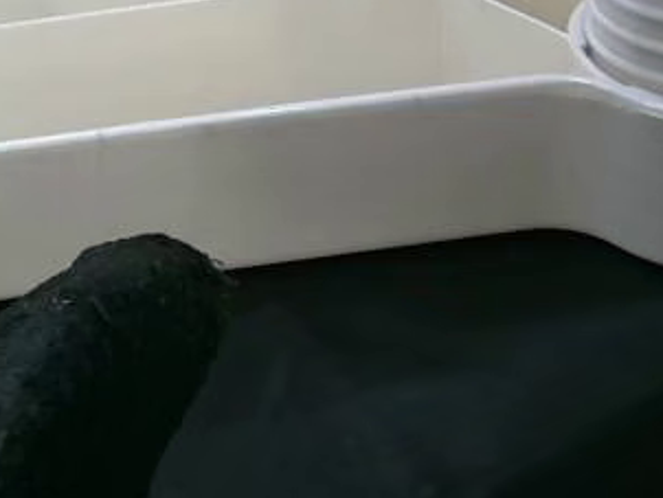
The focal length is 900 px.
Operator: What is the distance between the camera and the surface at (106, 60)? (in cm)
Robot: About 15.2 centimeters from the camera.
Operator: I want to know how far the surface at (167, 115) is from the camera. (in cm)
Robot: About 15.9 centimeters from the camera.
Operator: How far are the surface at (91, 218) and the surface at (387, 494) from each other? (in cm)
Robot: Just about 5.8 centimeters.
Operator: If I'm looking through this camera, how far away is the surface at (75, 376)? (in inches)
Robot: It's 2.8 inches away.
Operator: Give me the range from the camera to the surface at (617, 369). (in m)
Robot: Roughly 0.115 meters from the viewpoint.
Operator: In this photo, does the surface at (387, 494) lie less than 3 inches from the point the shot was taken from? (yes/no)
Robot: no
